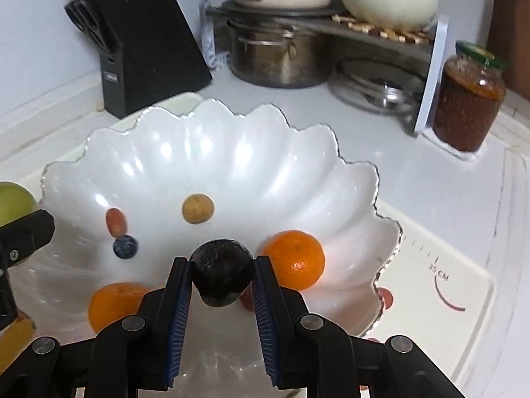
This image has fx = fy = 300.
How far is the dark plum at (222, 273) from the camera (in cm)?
12.3
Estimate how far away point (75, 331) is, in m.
0.176
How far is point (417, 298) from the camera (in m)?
0.201
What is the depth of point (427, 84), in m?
0.301
